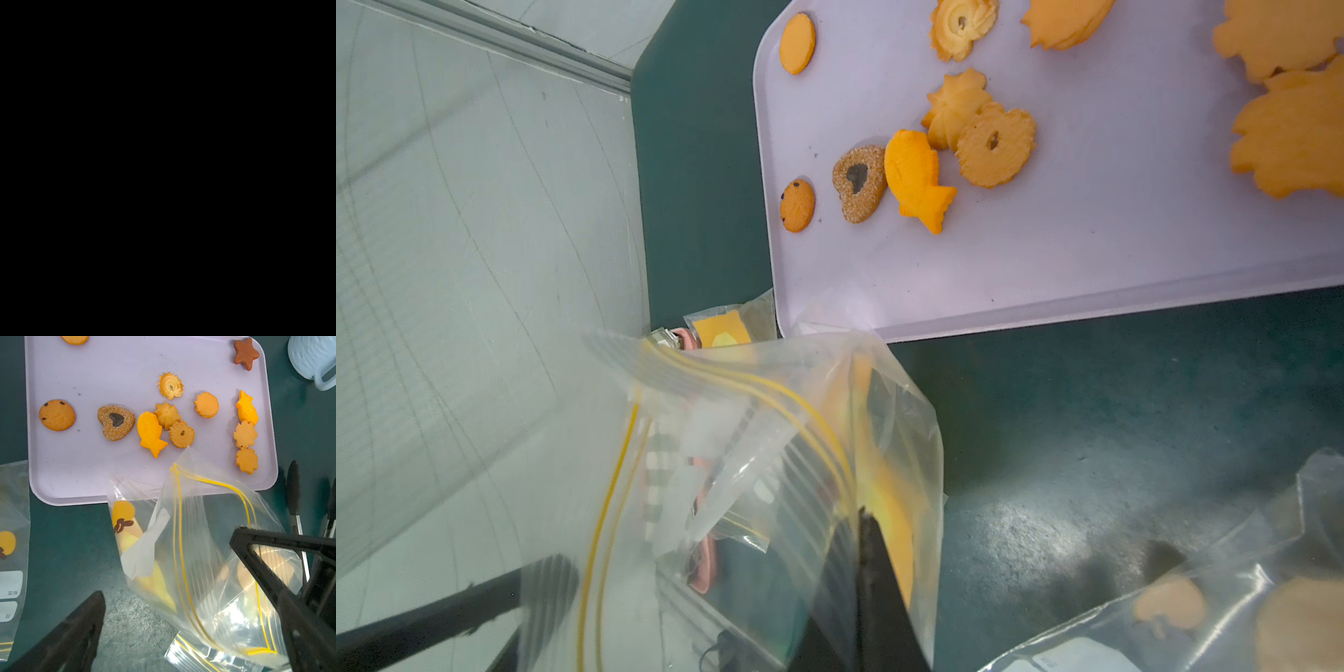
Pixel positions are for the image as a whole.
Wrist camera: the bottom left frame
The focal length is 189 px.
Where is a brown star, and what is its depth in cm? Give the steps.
Pixel: (246, 353)
Endpoints: (235, 354), (259, 354)
Span in pixels = 259 - 235 = 24 px
True span ≈ 4.5 cm
Distance = focal length * true span / span in pixels = 189 * 4.5 / 24 = 35.4 cm
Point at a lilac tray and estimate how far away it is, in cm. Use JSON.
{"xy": [99, 380], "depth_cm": 28.1}
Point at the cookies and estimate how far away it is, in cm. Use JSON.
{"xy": [166, 414], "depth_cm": 29.2}
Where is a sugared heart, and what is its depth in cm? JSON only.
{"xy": [115, 422], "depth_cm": 27.6}
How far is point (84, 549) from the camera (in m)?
0.258
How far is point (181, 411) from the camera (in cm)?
31.0
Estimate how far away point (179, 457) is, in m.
0.294
